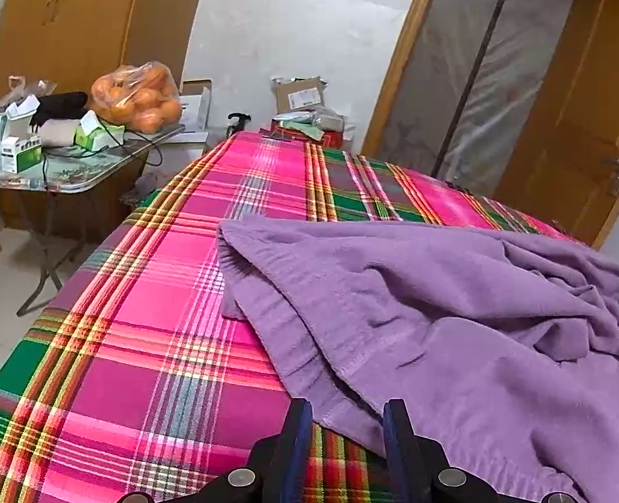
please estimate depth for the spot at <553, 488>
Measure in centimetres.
11.7

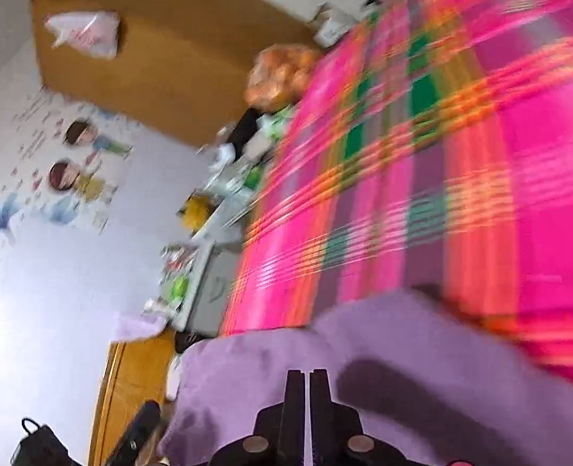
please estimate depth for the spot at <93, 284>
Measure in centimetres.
149.4

